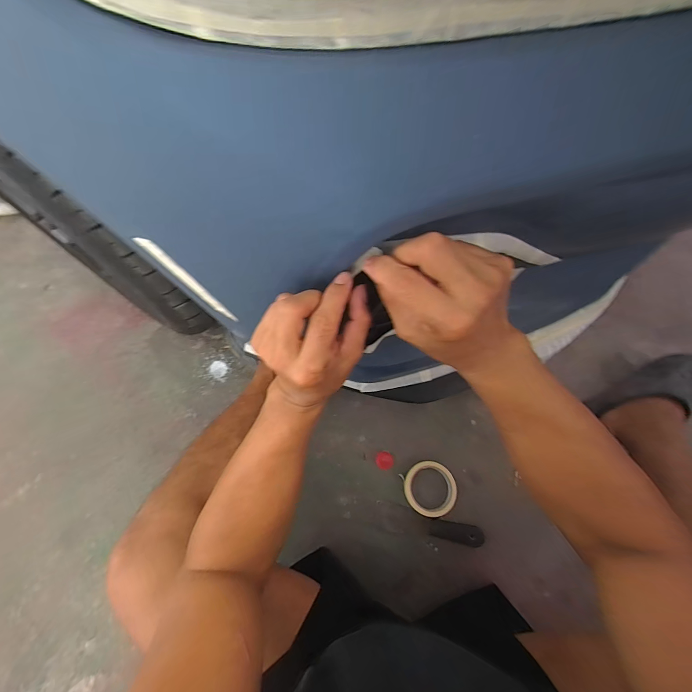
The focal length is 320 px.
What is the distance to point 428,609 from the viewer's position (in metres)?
0.56

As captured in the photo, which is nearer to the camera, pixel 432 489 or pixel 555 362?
pixel 432 489

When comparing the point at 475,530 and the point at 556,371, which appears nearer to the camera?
the point at 475,530

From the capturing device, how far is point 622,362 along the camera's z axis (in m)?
0.75

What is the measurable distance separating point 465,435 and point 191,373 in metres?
0.63

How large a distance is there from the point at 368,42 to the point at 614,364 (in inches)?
34.19

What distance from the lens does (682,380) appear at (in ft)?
2.22

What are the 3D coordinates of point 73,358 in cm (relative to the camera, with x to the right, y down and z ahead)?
(-66.4, 3.1, 77.3)

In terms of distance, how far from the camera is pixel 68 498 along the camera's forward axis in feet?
2.10

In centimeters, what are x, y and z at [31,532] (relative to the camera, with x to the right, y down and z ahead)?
(-61.2, 36.2, 61.7)

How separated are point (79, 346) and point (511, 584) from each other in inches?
42.58

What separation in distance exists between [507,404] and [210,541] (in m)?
0.29

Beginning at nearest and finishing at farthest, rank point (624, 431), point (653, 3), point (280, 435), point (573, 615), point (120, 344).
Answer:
point (653, 3) → point (280, 435) → point (573, 615) → point (624, 431) → point (120, 344)

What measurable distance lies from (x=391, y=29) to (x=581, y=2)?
0.11 m

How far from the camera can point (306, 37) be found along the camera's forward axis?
6.12 inches

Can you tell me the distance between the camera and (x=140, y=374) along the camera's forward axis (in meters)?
0.75

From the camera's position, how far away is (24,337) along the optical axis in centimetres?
80.3

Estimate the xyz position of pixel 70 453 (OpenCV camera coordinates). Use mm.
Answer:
(-594, 231, 682)

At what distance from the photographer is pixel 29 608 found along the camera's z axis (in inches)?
22.61

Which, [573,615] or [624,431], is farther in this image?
[624,431]

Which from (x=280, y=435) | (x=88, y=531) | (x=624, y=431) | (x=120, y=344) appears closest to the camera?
(x=280, y=435)

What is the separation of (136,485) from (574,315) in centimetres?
89.9

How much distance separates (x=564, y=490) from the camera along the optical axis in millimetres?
271
